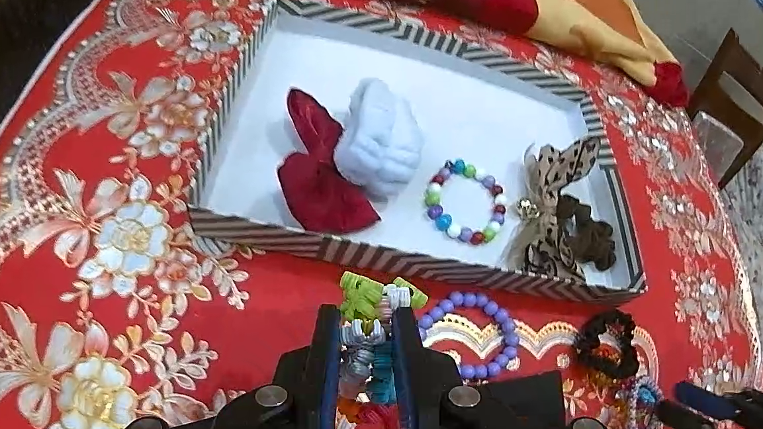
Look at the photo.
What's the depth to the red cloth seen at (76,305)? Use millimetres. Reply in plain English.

It's 197mm away.

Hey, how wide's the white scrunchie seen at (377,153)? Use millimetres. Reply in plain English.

About 51mm.

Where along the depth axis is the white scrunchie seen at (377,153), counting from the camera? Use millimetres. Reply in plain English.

Depth: 247mm.

